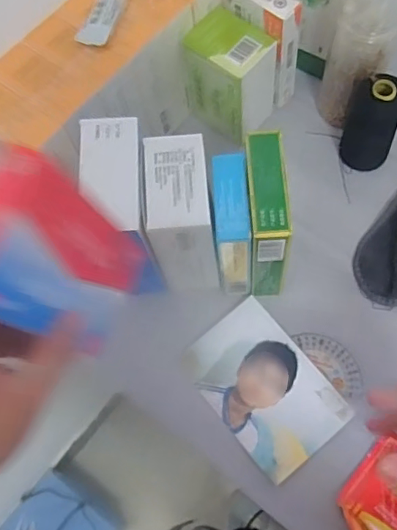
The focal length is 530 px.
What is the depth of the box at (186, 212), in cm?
48.1
